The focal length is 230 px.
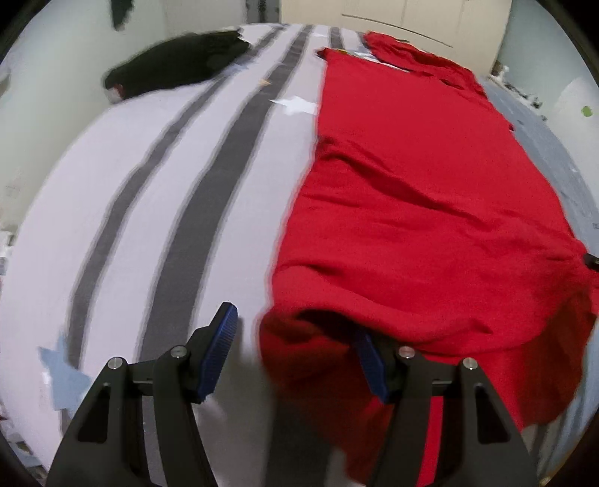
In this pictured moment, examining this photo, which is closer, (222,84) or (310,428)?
(310,428)

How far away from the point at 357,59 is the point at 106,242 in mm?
524

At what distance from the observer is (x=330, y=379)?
0.356ft

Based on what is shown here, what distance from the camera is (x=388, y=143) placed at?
7.97 inches

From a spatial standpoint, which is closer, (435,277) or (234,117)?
(435,277)

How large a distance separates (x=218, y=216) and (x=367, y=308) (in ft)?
0.405

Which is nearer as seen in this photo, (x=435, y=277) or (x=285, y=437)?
(x=285, y=437)

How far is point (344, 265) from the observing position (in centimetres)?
12.4

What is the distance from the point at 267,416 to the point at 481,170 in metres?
0.325

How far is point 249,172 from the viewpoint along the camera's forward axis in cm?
18.8

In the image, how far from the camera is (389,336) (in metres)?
0.087

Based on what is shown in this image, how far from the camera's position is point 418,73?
0.355 m

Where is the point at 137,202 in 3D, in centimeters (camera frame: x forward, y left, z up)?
(17.4, 14.4, 3.9)

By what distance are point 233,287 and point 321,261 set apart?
0.059 metres

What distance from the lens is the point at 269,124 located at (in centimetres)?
22.3

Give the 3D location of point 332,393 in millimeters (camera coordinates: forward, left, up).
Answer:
(106, -22, -82)

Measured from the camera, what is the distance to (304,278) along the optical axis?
12.0cm

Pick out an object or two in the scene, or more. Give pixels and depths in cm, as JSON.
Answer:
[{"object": "black garment", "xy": [176, 63], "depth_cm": 25.9}, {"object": "large red garment", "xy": [411, 209], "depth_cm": 15.5}]
